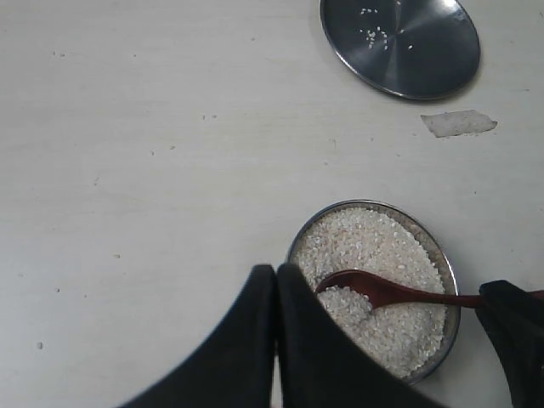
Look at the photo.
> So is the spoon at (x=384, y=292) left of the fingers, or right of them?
right
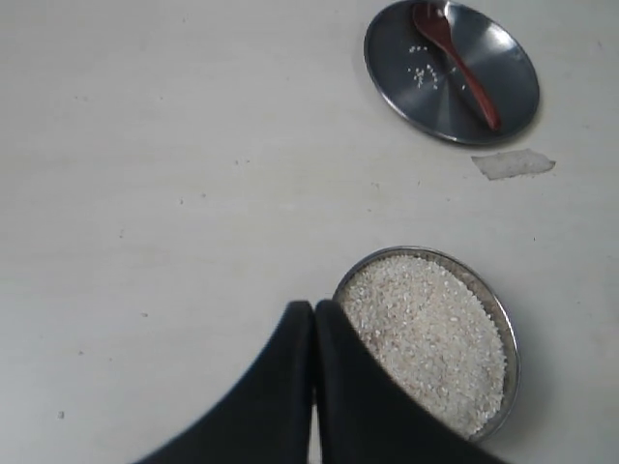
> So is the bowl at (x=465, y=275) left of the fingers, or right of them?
right
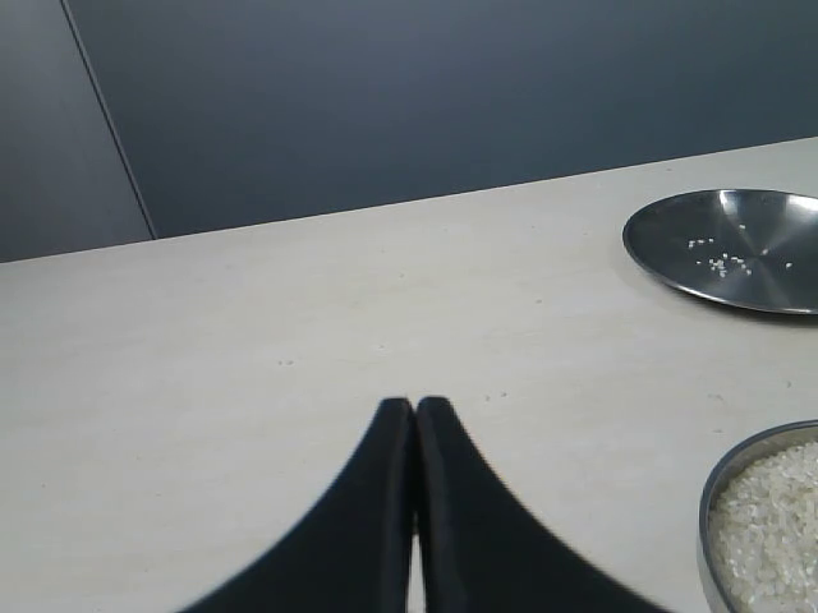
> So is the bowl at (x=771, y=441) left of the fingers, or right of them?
right
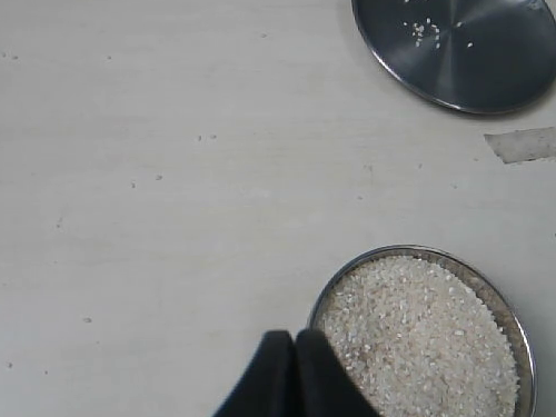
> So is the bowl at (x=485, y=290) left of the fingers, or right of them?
right
